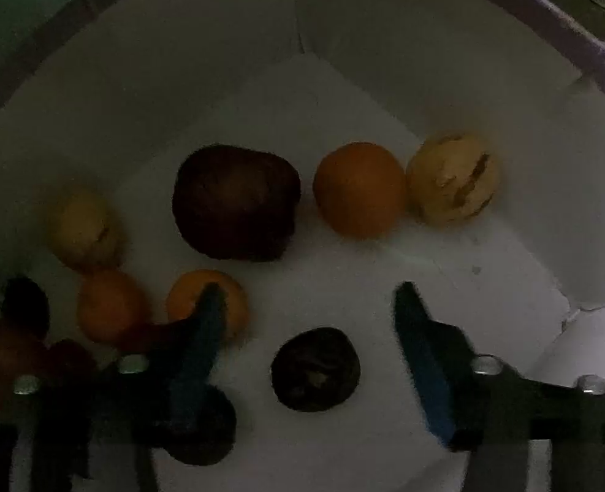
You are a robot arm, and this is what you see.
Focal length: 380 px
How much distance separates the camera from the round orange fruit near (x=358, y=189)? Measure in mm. I'd estimate 149 mm.
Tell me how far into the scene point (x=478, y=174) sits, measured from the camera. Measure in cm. Approximately 15.0 cm.
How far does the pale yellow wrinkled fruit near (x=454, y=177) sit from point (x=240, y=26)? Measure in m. About 0.132 m apart.
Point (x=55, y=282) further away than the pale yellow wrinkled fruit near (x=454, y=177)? yes
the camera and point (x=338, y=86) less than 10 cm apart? no
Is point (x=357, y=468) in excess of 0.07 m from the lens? yes
